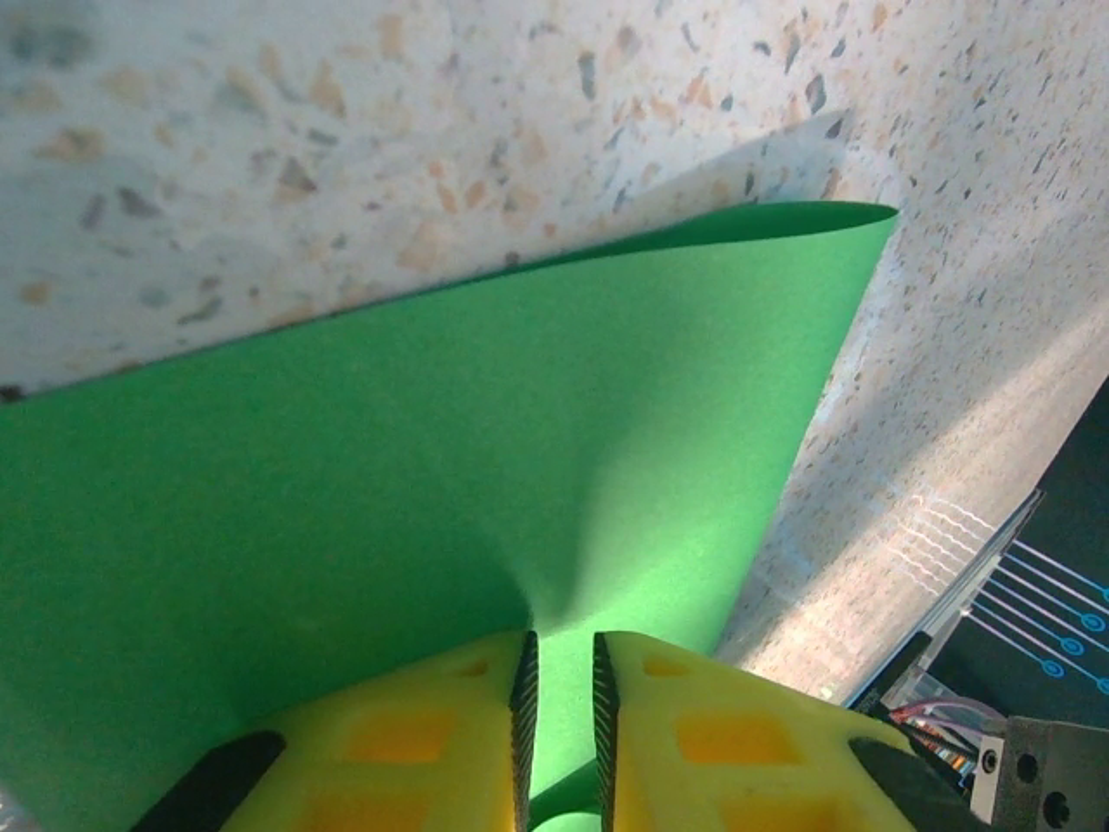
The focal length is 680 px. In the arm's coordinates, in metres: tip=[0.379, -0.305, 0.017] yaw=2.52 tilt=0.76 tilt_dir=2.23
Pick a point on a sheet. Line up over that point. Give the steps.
Sheet: at (434, 451)
Where the gripper would land: (545, 644)
Offset right in the image: about -0.013 m
Offset up in the image: about 0.044 m
Image right, in the arm's axes = (cos(yaw), sin(yaw)) = (cos(2.52), sin(2.52)) = (-0.813, 0.582)
Image up, in the arm's axes = (-sin(yaw), cos(yaw)) = (-0.582, -0.813)
Move = offset right * image right + offset up * image up = -0.013 * (-0.813, 0.582) + 0.044 * (-0.582, -0.813) = (-0.015, -0.043) m
Target = tip + move = (0.379, -0.305) + (-0.015, -0.043) = (0.364, -0.348) m
Distance to move = sqrt((-0.015)^2 + (-0.043)^2) = 0.046 m
Lined up already (within 0.02 m)? 0.046 >= 0.02, so no
